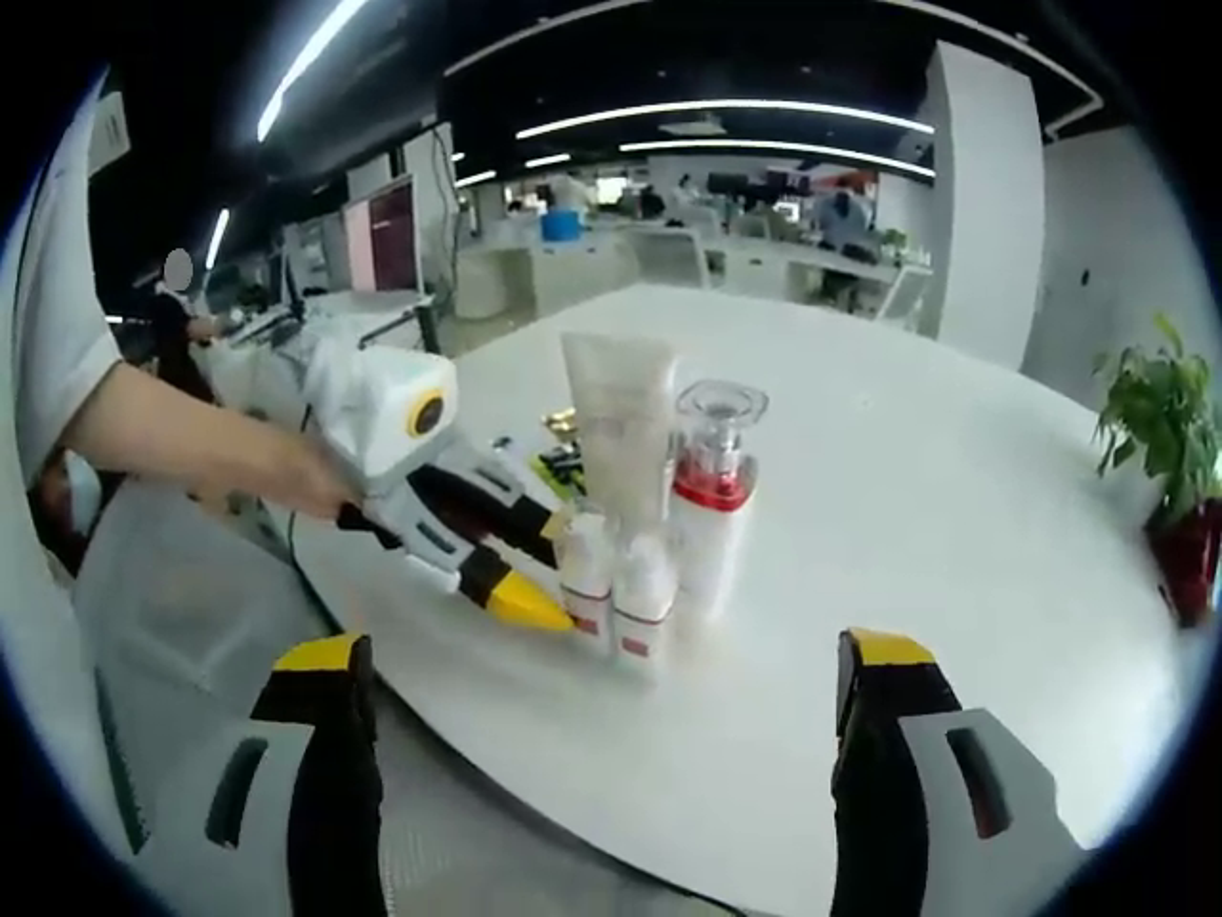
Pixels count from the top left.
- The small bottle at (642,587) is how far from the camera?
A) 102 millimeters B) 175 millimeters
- B
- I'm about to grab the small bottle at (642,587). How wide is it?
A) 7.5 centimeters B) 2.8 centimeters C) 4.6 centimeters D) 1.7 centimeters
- B
